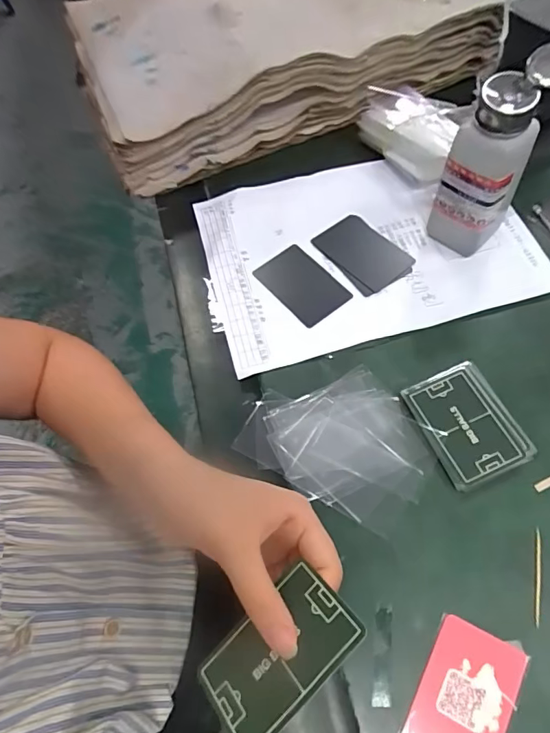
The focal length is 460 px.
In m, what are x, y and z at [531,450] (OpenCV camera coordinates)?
(0.190, 0.063, 0.332)

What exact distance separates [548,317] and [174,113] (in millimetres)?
380

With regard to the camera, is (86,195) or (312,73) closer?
(312,73)

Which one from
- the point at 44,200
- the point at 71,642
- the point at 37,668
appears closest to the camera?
the point at 37,668

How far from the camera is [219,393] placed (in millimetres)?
395

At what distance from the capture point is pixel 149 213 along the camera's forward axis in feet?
5.28

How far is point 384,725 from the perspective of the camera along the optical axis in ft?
0.85

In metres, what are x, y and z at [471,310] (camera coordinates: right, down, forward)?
(0.169, -0.046, 0.400)

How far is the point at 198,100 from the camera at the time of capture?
458 mm

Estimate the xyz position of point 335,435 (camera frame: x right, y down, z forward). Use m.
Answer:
(0.047, 0.055, 0.354)

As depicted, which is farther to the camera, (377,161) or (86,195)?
(86,195)

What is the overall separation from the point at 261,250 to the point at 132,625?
1.106ft

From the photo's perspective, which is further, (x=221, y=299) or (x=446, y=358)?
(x=221, y=299)

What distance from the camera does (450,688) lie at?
0.27 m

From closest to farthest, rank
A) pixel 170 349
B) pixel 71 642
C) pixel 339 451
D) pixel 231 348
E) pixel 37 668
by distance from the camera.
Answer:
pixel 37 668 → pixel 71 642 → pixel 339 451 → pixel 231 348 → pixel 170 349

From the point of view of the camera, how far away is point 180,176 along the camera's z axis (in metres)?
0.50

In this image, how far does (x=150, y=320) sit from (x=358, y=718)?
1.26 meters

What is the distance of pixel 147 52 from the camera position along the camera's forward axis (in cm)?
50.3

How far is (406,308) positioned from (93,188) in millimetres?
1689

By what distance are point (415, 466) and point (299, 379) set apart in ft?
0.38

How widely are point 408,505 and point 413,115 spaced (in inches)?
14.69

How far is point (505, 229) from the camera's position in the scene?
1.450 ft

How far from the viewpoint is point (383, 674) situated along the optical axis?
274 millimetres
